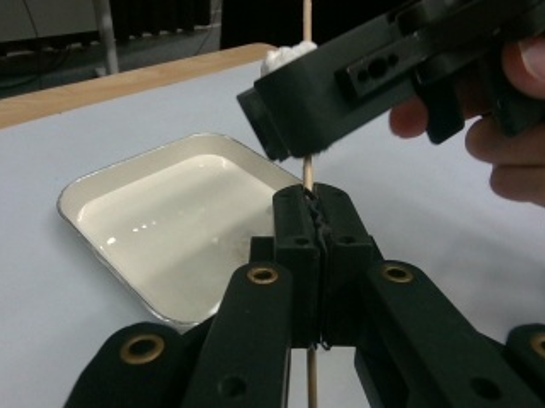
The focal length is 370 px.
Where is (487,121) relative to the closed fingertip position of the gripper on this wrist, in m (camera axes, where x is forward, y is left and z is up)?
(0.035, -0.078, 0.041)

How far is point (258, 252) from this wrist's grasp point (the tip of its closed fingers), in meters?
0.028

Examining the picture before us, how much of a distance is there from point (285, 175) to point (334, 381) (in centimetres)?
15.7

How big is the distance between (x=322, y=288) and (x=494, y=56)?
91mm

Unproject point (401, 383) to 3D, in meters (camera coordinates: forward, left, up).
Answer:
(0.064, -0.022, -0.031)

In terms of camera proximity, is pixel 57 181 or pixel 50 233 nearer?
pixel 50 233

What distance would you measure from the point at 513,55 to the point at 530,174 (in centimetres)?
5.8

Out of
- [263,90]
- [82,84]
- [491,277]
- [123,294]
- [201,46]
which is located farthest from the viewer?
[201,46]

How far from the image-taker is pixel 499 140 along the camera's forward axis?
14.5 cm

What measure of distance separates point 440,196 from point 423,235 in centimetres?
6.2

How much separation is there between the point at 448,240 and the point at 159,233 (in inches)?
8.62

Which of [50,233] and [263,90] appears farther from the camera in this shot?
[50,233]

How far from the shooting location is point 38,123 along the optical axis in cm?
33.7

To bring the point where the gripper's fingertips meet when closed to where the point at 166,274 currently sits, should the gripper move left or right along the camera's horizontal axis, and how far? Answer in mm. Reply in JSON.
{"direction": "left", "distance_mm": 75}

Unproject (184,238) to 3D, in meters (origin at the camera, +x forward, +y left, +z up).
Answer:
(0.253, 0.060, -0.024)

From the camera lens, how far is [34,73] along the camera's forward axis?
170.9 centimetres

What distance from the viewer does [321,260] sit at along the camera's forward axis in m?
0.080

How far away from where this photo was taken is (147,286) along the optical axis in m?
0.220

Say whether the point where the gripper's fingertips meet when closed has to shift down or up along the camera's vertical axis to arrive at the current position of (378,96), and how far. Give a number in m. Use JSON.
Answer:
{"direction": "up", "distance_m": 0.038}

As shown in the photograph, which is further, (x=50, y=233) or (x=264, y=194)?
(x=264, y=194)

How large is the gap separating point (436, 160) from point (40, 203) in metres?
0.357

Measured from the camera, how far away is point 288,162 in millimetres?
342

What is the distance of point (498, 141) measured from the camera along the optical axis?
0.146 meters

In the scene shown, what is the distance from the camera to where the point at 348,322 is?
8.2 cm

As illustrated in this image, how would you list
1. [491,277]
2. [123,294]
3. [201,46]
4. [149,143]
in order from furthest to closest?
[201,46]
[149,143]
[491,277]
[123,294]

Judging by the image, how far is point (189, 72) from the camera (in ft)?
1.679

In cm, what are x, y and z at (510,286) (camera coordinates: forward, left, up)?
(26.0, -16.8, -5.9)
